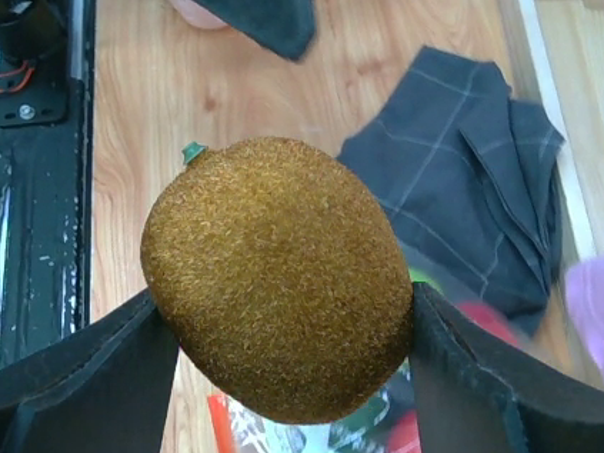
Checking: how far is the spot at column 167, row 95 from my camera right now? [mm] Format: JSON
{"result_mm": 562}
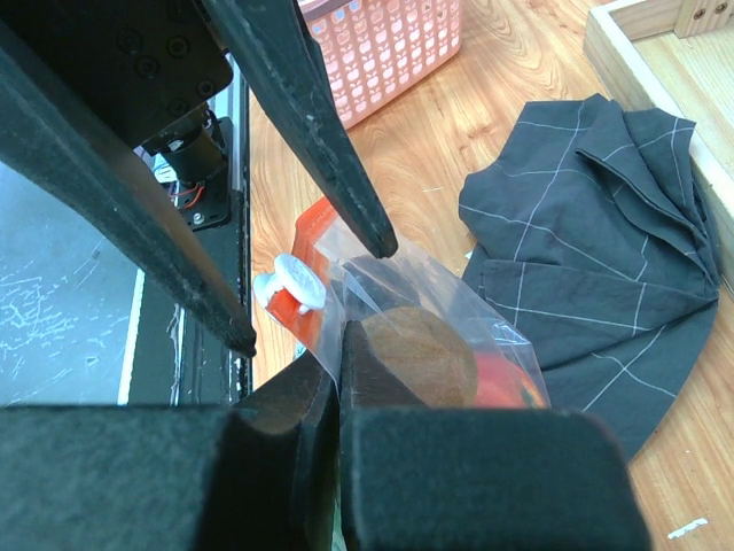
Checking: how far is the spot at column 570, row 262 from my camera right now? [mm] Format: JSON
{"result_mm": 358}
